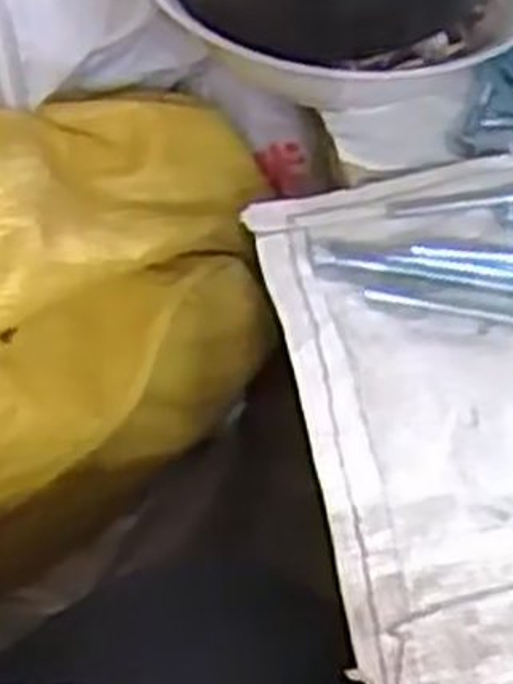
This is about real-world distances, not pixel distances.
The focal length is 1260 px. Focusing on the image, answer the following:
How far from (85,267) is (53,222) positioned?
2.7 centimetres

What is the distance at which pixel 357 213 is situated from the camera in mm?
548

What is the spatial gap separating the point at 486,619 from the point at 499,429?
7.5 cm

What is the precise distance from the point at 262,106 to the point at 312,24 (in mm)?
140

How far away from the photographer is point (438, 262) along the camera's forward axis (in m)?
0.525

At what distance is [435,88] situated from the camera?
1.958 ft

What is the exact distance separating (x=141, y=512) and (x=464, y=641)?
0.866 feet

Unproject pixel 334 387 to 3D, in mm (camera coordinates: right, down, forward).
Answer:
(28, 16, 462)

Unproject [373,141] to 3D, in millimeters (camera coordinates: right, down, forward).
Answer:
(56, -96, 599)

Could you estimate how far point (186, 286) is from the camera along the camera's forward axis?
0.578m

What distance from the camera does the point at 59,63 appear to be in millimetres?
614

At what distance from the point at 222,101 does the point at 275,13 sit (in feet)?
0.547

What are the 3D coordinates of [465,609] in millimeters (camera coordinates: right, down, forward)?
(67, 85, 413)

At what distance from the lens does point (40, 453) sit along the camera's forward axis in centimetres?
51.7

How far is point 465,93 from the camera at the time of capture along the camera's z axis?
0.603 m

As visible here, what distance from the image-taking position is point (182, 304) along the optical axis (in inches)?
23.03

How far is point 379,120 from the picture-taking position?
0.602m
